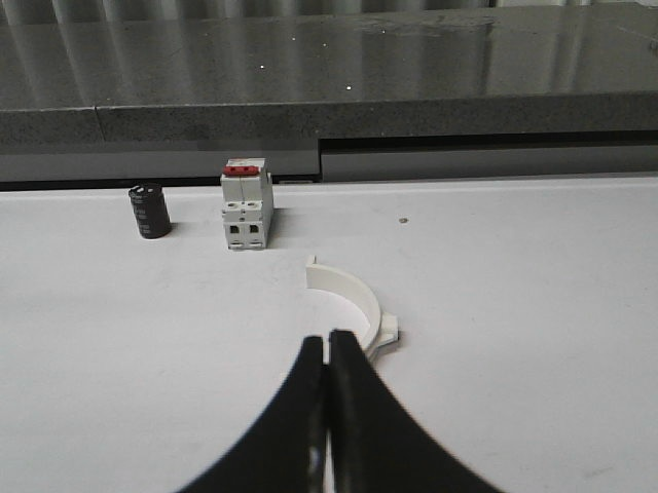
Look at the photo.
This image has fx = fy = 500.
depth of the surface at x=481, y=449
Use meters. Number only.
0.277
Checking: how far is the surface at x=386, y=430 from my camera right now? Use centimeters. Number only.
7.5
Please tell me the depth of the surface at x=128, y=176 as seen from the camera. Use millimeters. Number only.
580
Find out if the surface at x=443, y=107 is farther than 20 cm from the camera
Yes.
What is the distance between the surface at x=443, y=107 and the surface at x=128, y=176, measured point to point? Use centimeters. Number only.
35.6
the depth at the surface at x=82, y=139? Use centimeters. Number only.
54.3
